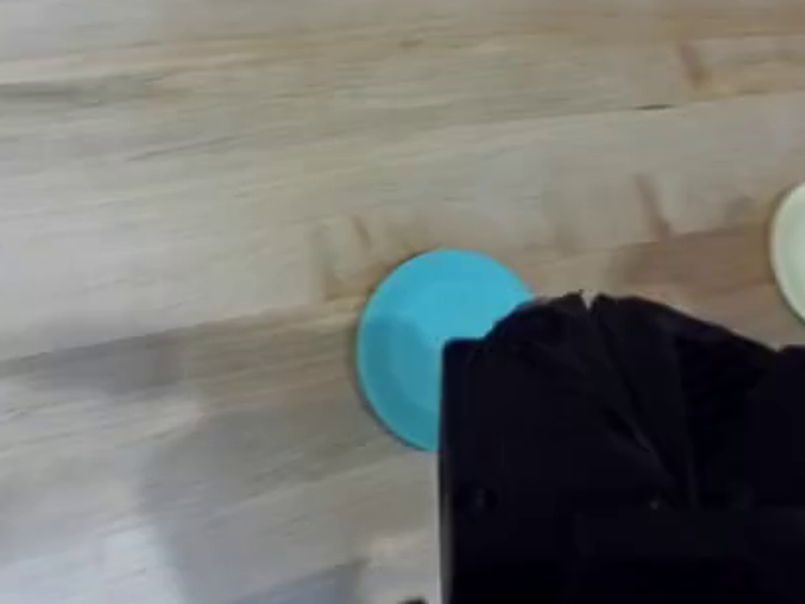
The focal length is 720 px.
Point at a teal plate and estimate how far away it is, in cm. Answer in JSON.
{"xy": [449, 292], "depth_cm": 41.5}
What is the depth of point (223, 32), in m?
0.403
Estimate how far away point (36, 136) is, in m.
0.362
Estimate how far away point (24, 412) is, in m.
0.338
